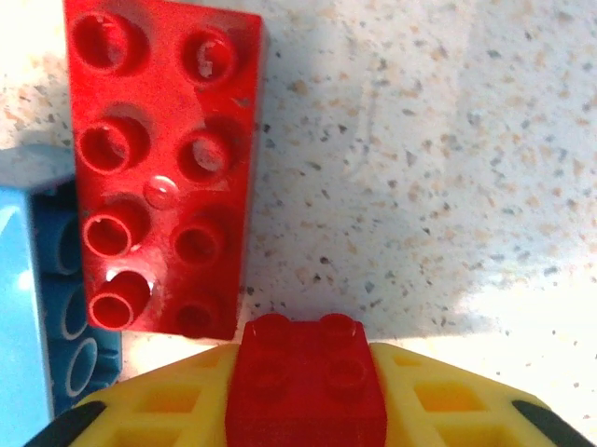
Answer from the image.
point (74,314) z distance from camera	80 millimeters
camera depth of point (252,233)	91 millimeters
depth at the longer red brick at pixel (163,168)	66 millimeters
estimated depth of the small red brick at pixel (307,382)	75 millimeters
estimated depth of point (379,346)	86 millimeters
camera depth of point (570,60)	78 millimeters
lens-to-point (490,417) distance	58 millimeters
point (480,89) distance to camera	80 millimeters
